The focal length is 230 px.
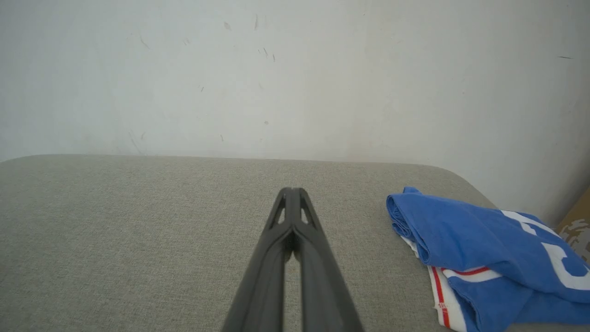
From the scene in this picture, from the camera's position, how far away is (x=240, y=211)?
0.317m

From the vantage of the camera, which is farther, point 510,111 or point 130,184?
point 510,111

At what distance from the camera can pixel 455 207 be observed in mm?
282

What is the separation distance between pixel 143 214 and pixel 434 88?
62.6 cm

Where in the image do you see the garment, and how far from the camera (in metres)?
[479,249], 0.235 metres

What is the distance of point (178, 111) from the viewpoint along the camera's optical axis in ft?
1.944

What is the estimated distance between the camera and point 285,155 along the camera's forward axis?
2.079 feet

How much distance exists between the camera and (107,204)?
324 millimetres

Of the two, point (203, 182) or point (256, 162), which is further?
point (256, 162)

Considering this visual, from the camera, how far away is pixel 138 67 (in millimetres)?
543

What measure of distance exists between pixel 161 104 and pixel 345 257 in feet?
1.955

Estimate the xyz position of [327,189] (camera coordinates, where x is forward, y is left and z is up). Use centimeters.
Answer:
(37.8, -5.2, -1.1)

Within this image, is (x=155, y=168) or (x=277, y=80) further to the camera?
(x=277, y=80)

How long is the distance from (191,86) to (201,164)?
9.24 inches

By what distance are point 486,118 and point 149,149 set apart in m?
0.902

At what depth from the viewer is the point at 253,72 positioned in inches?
20.89

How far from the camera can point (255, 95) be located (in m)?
0.557

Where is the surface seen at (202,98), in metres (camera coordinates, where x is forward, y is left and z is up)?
(0.572, 0.236, 0.212)
